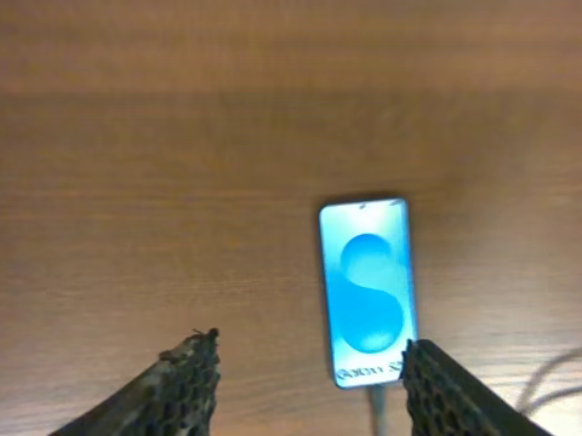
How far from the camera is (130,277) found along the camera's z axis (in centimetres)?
32.8

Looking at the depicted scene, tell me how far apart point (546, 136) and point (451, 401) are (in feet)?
1.184

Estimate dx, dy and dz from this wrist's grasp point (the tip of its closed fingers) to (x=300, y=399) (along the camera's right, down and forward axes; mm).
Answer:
(2, 123, 245)

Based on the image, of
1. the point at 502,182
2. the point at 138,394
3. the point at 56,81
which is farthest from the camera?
the point at 502,182

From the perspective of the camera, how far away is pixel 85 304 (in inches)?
12.88

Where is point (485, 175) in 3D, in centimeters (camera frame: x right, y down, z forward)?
(17.5, -3.9, 34.3)

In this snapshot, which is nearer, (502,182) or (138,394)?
(138,394)

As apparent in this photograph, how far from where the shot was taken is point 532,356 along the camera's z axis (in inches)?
13.83

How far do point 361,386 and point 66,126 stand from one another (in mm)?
327

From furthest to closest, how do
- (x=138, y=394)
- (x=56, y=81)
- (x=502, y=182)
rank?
(x=502, y=182), (x=56, y=81), (x=138, y=394)

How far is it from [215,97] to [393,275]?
0.687 feet

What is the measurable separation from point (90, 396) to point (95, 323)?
0.198ft

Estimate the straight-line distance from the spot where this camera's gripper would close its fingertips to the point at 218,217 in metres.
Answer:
0.247

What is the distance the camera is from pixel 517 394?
35.2 centimetres

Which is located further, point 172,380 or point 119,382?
point 119,382

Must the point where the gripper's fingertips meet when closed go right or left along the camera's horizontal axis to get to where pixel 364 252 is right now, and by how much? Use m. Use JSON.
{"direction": "right", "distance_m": 0.056}

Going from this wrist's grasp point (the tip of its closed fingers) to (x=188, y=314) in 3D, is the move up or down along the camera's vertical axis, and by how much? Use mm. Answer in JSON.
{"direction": "down", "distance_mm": 46}

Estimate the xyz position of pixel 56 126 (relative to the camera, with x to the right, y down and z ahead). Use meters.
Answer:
(-0.184, -0.072, 0.321)

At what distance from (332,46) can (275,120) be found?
0.261 feet

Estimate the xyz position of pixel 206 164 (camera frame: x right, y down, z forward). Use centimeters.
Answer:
(-6.8, -4.4, 32.9)

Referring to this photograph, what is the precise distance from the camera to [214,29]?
1.066 feet

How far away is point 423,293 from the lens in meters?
0.343

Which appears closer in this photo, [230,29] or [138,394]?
[138,394]

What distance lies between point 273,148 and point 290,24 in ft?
0.341

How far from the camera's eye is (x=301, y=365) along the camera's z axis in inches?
13.35

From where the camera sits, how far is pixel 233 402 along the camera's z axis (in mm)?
337

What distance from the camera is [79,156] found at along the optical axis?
1.059ft
